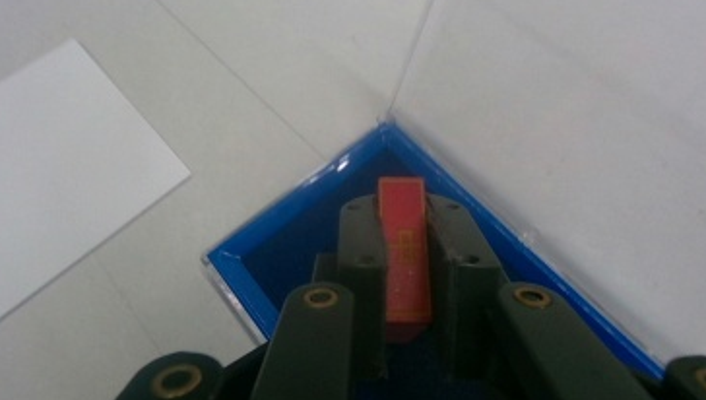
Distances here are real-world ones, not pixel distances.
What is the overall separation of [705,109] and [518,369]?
0.178 m

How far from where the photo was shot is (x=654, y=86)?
17.9 centimetres

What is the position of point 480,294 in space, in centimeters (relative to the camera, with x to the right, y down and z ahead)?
(2.3, 1.7, 7.5)

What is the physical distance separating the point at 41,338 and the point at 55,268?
0.084 feet

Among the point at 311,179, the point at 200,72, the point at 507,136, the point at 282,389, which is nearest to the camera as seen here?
the point at 282,389

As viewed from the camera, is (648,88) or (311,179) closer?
(311,179)

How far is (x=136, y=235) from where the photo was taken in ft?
0.542

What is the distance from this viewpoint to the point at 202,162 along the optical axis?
17.8cm

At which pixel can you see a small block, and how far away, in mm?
(404, 253), 93 mm

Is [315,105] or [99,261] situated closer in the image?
[99,261]

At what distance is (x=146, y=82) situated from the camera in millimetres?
199

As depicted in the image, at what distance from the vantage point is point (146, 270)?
159 millimetres

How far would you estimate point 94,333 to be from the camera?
15.0 centimetres

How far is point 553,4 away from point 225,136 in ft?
0.550

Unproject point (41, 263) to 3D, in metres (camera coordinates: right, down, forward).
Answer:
(-0.119, 0.024, 0.162)

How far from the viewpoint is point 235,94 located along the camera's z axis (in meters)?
0.192

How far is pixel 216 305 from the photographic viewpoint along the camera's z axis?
151 mm

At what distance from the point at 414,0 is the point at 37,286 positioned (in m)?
0.205
